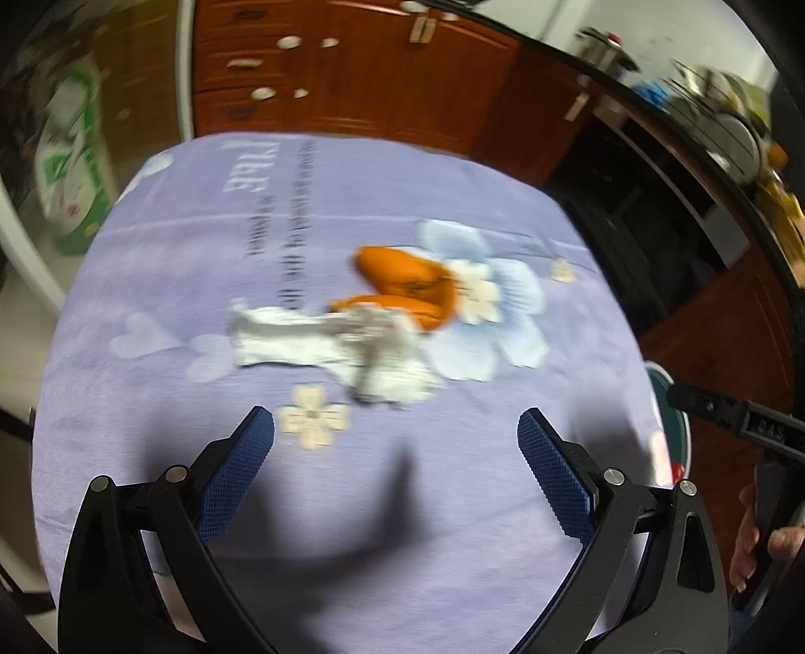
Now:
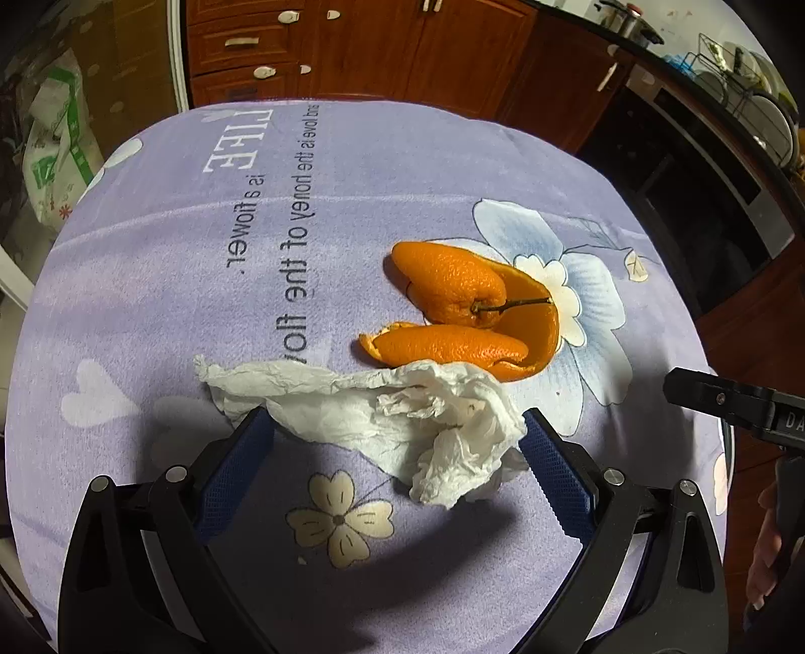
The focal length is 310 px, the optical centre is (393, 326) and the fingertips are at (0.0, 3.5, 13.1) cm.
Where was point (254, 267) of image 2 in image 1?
[264, 259]
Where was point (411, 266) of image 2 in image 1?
[370, 262]
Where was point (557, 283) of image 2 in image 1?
[481, 278]
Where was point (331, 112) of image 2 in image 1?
[322, 148]
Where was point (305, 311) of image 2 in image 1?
[299, 286]
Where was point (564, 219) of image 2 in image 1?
[498, 234]
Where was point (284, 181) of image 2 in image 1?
[286, 202]
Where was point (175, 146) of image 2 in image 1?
[200, 166]
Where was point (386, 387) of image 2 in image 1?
[347, 326]
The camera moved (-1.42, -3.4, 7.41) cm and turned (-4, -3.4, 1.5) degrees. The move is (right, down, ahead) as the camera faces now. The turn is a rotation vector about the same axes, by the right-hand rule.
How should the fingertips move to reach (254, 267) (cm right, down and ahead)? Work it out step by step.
Same point in image 1: (264, 259)
Lens distortion: small
With the camera's turn undone = (264, 259) rotated by (4, 3.4, -1.5) degrees = (281, 241)
Disparity in x = 281 − 254 = 27 px
Pixels from centre = 281 − 393 = -112 px
Depth = (focal length × move right − pixels from centre × move ahead) / disparity = (310 × (-1.42) − (-112) × 7.41) / 27 = (-440.2 − (-829.92)) / 27 = 389.72 / 27 = 14.4 cm
Right of the camera ≈ -7.1 cm
Down from the camera ≈ -3.0 cm
Offset = (right, down, depth) − fingertips = (-7.1, -3.0, 14.4) − (0.0, 3.5, 13.1) = (-7.1, -6.5, 1.3) cm
Between the fingers? no
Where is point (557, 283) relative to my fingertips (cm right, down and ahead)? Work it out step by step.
Same point in image 1: (481, 278)
Lens distortion: too large to triangulate
Estimated depth ≈ 17.8 cm
Right of the camera ≈ 10.5 cm
Down from the camera ≈ -2.8 cm
Offset = (right, down, depth) − fingertips = (10.5, -2.8, 17.8) − (0.0, 3.5, 13.1) = (10.5, -6.3, 4.7) cm
Between the fingers? no
